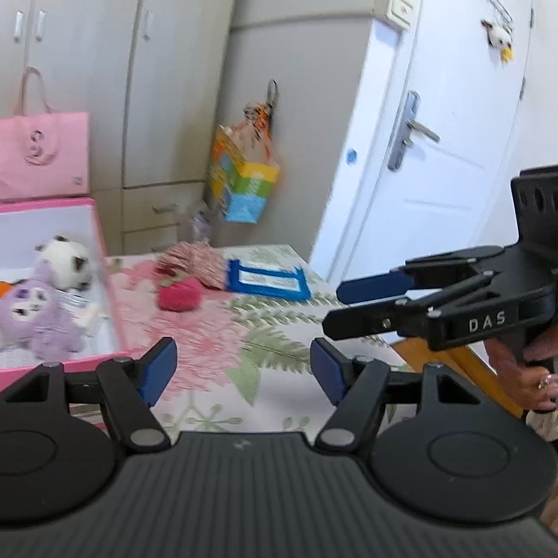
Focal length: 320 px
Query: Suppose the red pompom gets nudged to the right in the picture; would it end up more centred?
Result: yes
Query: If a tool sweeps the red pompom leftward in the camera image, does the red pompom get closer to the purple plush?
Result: yes
